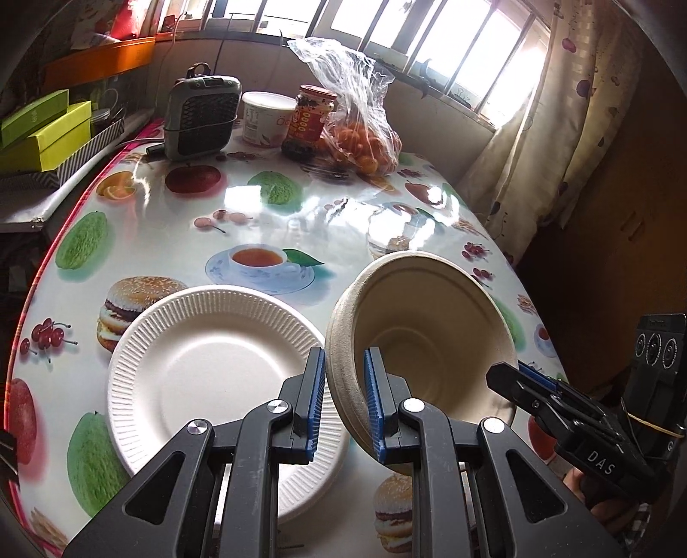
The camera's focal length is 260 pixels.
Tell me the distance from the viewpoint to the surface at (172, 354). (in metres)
I'd estimate 0.163 metres.
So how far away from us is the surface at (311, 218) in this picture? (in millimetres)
That's 331 millimetres.
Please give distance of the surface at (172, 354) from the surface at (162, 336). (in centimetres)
About 1.5 centimetres.
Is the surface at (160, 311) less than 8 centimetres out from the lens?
Nope
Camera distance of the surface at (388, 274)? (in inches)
The camera is 6.1 inches from the surface at (388, 274).
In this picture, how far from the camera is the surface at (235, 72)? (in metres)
It's roughly 0.458 metres from the lens.
